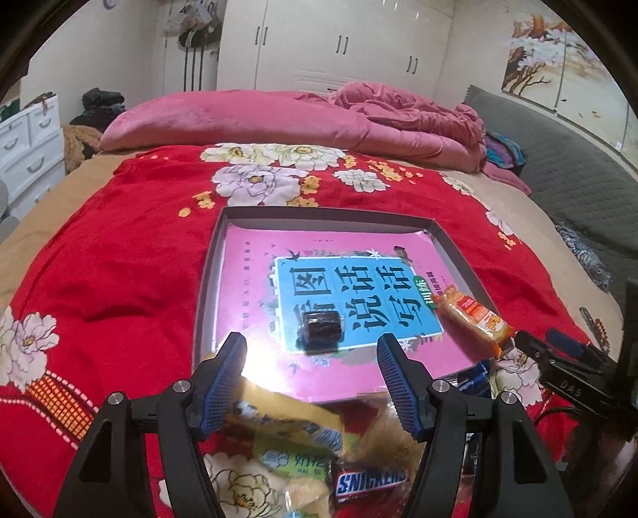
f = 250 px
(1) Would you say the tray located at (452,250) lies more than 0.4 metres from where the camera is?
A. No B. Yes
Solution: A
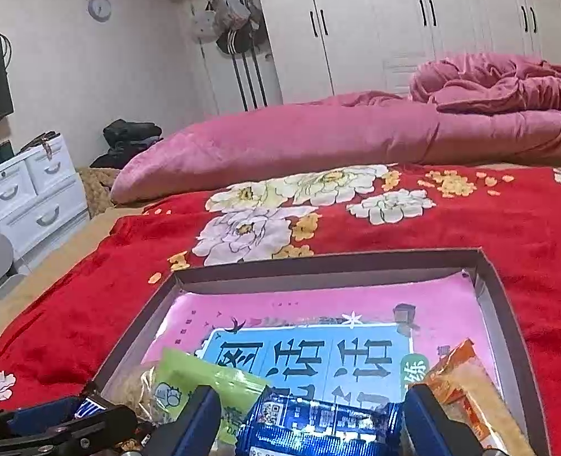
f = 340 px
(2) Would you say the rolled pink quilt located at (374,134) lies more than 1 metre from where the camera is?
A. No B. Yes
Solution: A
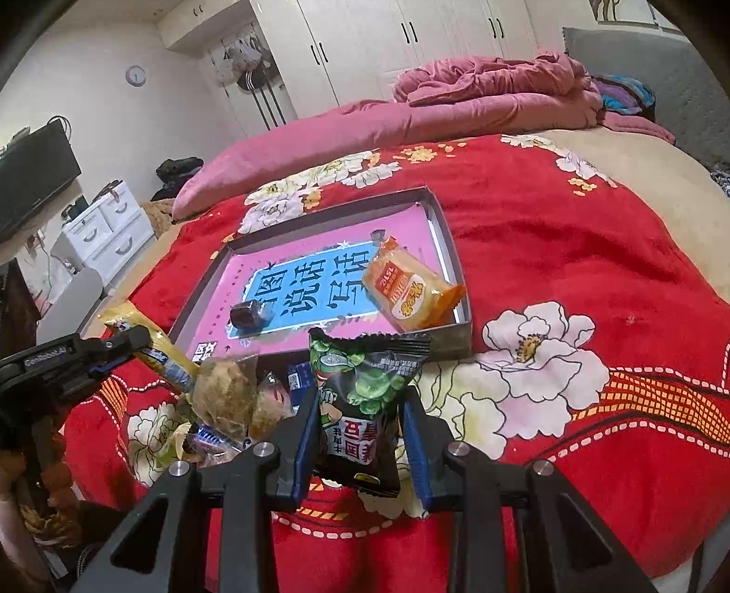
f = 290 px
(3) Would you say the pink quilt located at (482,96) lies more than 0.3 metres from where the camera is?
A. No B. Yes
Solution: B
